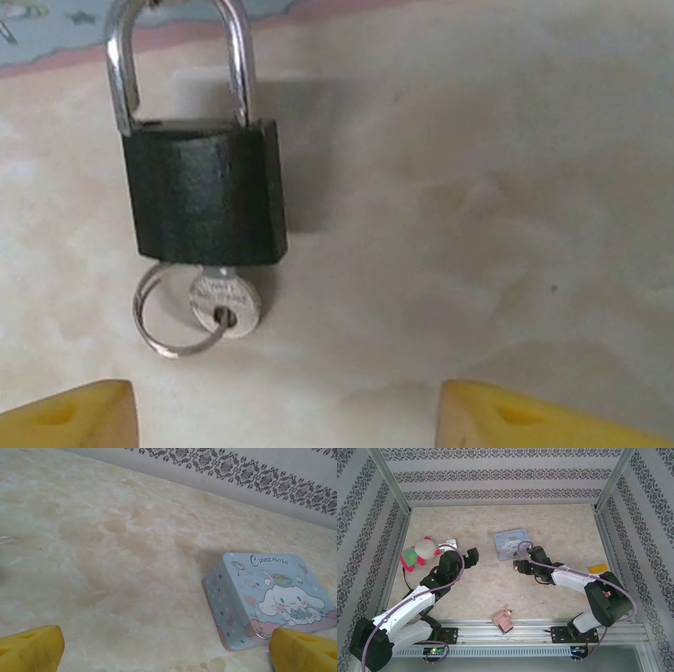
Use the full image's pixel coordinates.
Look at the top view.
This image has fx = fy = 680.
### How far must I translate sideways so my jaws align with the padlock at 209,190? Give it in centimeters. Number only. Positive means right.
-1.3

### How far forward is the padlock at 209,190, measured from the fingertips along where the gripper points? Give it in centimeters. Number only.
3.7

